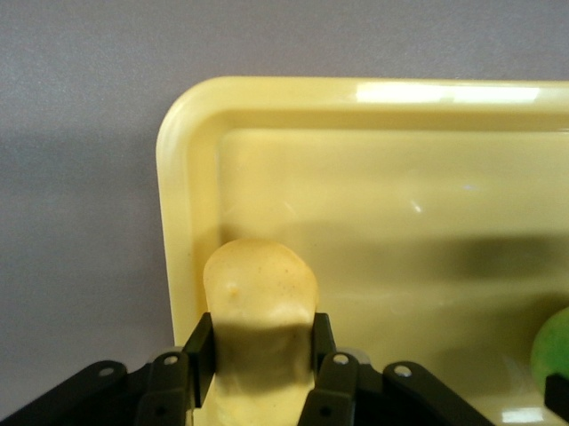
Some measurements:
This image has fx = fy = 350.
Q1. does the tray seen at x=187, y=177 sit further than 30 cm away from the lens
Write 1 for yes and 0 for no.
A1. 0

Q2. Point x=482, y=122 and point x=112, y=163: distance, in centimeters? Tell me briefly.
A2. Straight line: 20.5 cm.

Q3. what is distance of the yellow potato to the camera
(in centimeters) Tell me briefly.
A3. I'd estimate 12.5 cm.

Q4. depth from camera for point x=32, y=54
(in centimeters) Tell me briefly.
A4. Around 17.5 cm.

